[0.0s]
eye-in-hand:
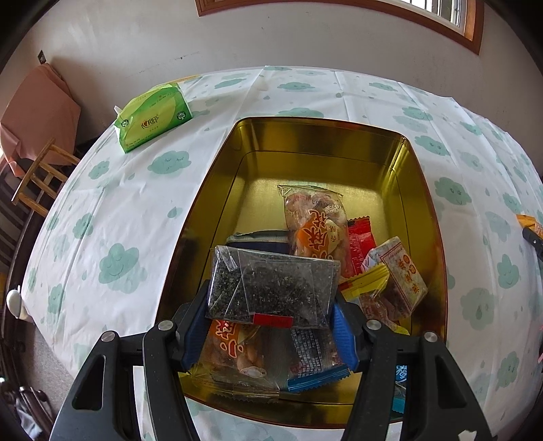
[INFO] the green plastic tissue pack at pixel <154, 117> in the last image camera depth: 261 mm.
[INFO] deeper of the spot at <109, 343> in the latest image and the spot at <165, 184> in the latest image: The spot at <165, 184> in the latest image.
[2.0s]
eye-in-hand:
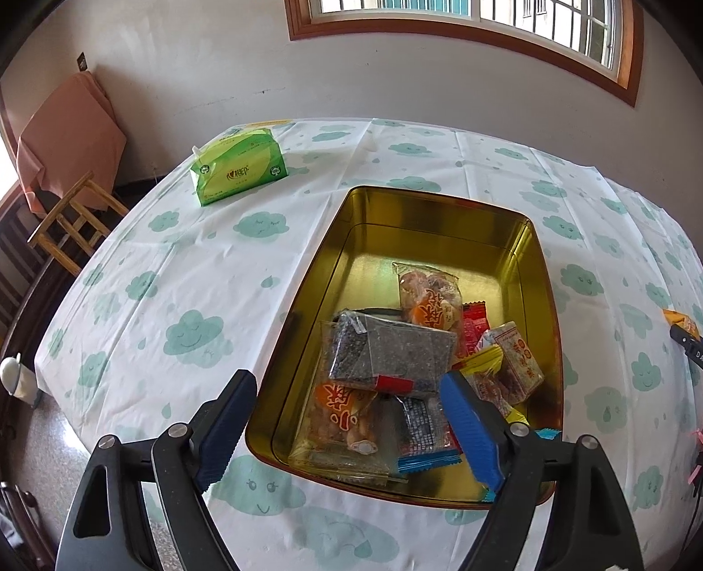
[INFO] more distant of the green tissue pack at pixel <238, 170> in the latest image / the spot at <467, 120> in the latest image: The spot at <467, 120> in the latest image.
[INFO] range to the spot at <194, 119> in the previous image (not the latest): 294 mm.
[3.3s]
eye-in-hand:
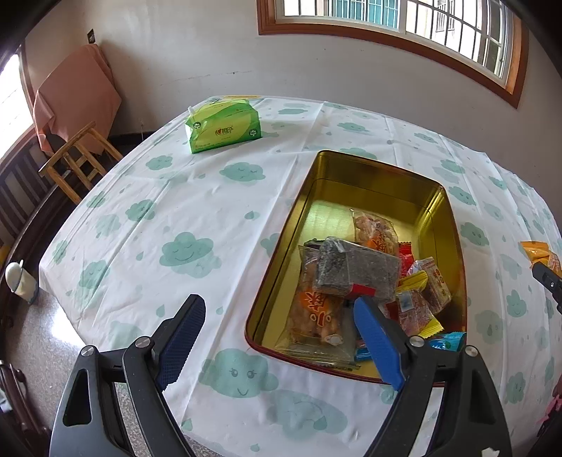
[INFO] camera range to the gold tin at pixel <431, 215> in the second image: 254 mm.
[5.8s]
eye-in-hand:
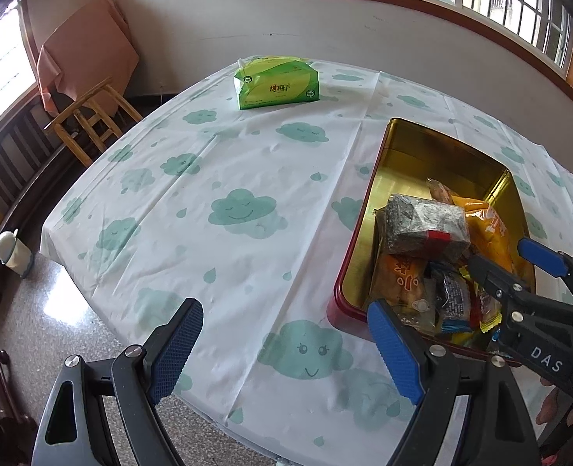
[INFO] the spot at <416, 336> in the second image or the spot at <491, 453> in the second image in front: The spot at <491, 453> in the second image.
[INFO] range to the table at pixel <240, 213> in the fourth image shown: 231 mm.
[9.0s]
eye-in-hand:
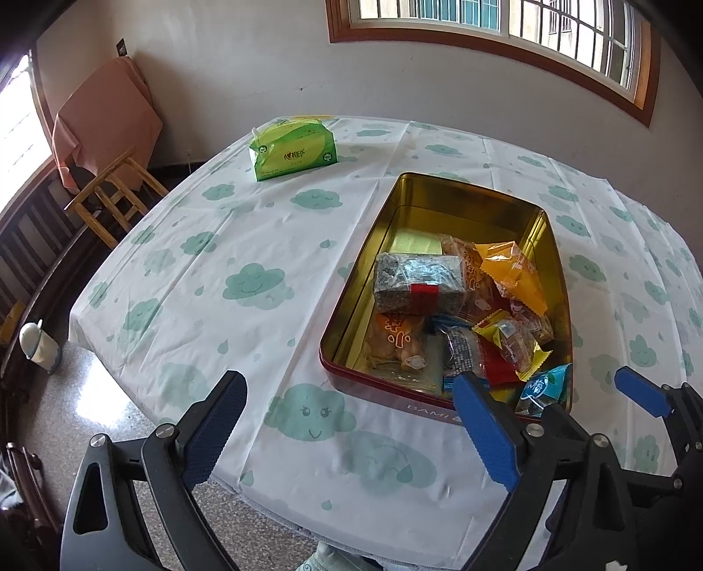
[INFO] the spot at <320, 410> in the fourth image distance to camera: 133 mm.
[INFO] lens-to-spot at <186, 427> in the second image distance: 67 mm.
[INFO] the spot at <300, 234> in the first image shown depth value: 134 mm.
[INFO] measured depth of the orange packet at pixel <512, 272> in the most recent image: 182 mm.
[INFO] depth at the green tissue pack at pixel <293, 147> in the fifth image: 363 mm.
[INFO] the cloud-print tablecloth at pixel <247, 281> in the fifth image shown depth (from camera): 267 mm.
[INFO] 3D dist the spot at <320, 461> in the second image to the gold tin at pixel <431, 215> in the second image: 227 mm.
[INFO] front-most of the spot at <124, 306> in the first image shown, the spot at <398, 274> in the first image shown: The spot at <398, 274> in the first image shown.
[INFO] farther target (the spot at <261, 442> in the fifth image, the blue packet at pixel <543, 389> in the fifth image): The spot at <261, 442> in the fifth image.
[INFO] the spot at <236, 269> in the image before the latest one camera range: 198 mm.
